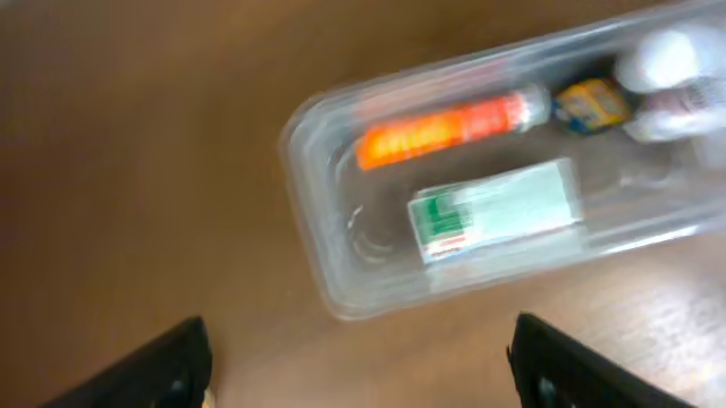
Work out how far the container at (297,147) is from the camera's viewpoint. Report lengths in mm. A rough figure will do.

336 millimetres

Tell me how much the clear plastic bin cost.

Can't tell from the photo

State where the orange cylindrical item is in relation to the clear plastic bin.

The orange cylindrical item is inside the clear plastic bin.

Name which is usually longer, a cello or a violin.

A cello

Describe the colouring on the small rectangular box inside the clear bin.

Mostly white with a green end

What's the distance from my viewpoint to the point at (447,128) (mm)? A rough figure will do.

301 millimetres

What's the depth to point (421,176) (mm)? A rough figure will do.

327 millimetres

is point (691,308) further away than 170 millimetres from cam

yep

